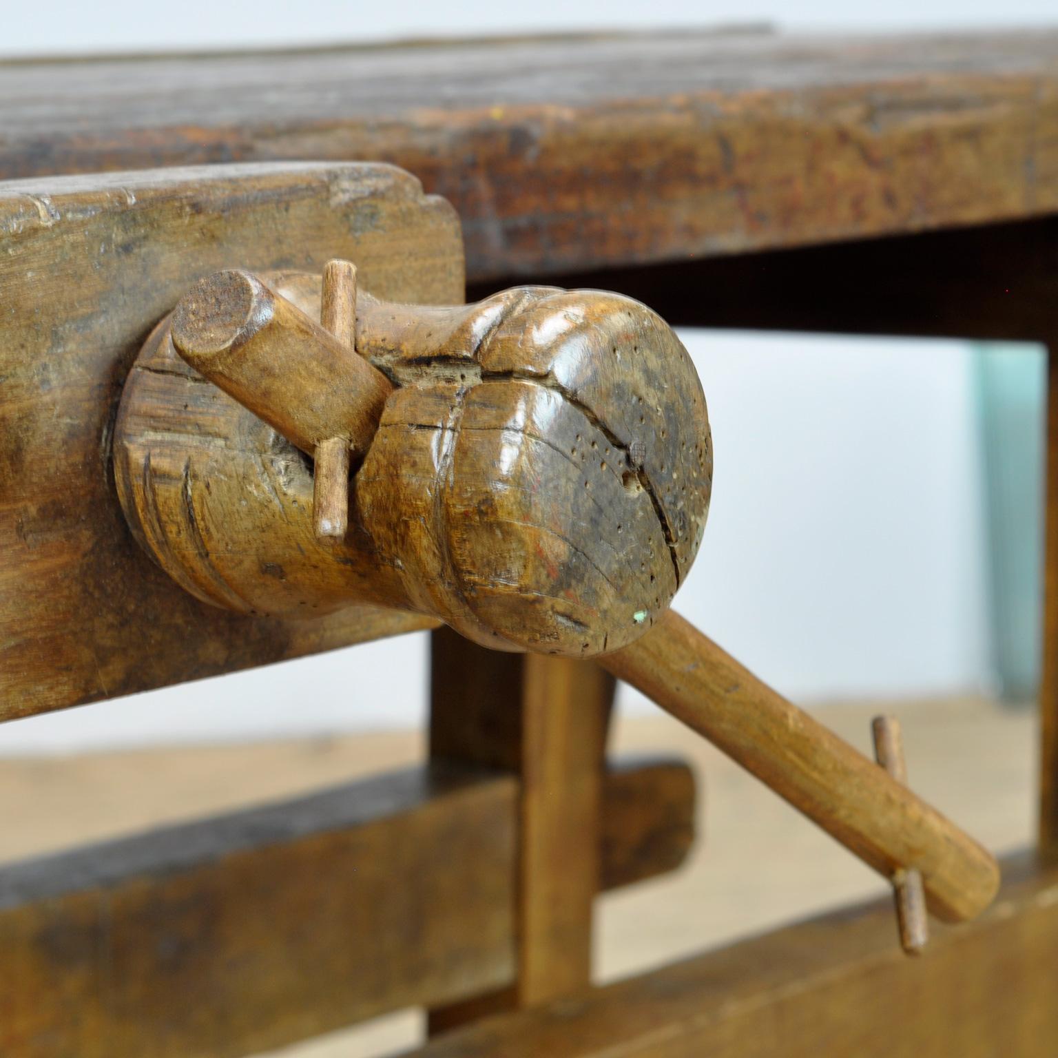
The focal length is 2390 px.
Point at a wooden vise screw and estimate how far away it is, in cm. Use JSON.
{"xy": [483, 503], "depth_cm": 57.6}
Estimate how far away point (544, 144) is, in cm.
77.0
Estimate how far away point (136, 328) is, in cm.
62.2
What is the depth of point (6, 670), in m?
0.61
